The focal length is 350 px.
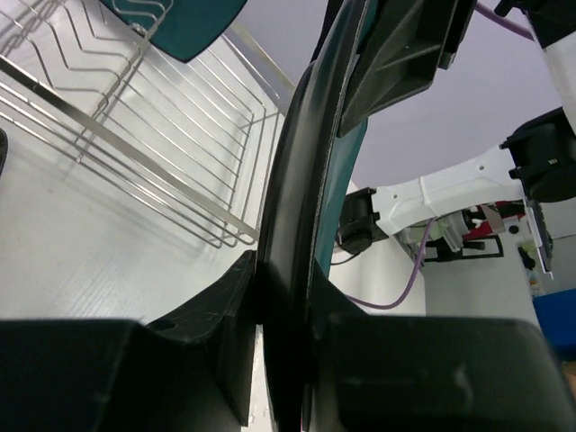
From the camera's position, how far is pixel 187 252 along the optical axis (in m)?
0.439

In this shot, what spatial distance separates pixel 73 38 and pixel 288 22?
0.390 m

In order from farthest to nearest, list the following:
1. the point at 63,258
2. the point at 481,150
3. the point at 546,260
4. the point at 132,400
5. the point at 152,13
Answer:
the point at 481,150 → the point at 546,260 → the point at 152,13 → the point at 63,258 → the point at 132,400

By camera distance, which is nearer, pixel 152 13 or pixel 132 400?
pixel 132 400

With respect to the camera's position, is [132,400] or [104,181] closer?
[132,400]

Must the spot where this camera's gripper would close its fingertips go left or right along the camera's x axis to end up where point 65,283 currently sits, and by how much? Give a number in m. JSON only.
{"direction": "left", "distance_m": 0.201}

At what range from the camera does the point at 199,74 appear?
556 millimetres

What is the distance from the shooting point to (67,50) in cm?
38.9

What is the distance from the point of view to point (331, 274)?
68.6 centimetres

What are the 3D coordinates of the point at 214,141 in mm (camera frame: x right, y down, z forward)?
(-116, -121, 538)

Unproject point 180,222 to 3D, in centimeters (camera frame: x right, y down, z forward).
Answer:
(-13.9, 0.2, 44.5)

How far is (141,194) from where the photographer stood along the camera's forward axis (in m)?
0.412

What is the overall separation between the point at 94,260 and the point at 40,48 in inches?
9.18

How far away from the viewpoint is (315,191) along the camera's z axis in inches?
3.73

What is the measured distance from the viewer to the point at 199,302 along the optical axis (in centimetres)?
9.0

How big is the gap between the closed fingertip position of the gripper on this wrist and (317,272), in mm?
35

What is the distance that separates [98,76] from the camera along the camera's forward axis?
1.344 ft

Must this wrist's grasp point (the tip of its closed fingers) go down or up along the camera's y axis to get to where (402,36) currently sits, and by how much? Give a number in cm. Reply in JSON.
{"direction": "up", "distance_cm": 10.7}

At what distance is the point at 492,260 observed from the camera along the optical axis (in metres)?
2.492

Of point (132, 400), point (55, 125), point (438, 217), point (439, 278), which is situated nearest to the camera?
point (132, 400)

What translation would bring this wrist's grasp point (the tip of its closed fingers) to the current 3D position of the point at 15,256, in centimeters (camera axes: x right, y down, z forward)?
(-22.8, 1.4, 14.7)

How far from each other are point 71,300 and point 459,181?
0.469 metres

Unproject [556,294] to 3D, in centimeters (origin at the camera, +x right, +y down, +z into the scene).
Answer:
(168.2, 46.7, 219.5)

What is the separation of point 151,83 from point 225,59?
198mm

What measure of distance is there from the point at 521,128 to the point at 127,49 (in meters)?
0.517

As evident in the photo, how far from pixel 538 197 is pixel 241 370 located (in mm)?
470
